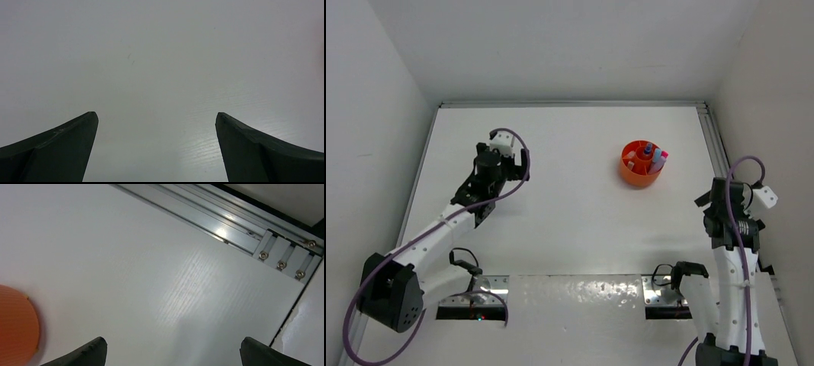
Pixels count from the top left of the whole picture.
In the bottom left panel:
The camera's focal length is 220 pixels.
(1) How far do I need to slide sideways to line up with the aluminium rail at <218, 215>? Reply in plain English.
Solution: Around 6.8 centimetres to the right.
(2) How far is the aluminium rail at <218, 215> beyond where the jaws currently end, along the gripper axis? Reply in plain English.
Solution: The aluminium rail at <218, 215>: 23.9 centimetres.
